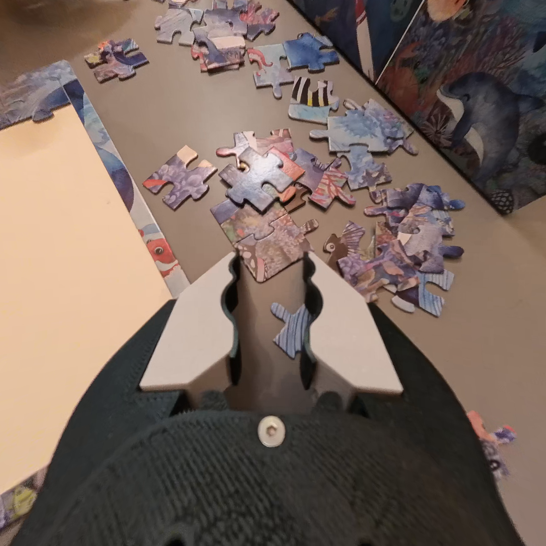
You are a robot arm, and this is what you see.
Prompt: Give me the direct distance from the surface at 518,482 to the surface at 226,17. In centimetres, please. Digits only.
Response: 41.2

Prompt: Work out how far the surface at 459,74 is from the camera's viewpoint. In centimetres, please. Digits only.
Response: 16.0

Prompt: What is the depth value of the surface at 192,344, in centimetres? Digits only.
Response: 7.4

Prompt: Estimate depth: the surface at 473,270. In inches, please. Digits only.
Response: 6.4

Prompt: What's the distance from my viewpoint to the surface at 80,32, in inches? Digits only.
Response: 8.3

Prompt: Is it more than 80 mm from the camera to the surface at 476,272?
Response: yes

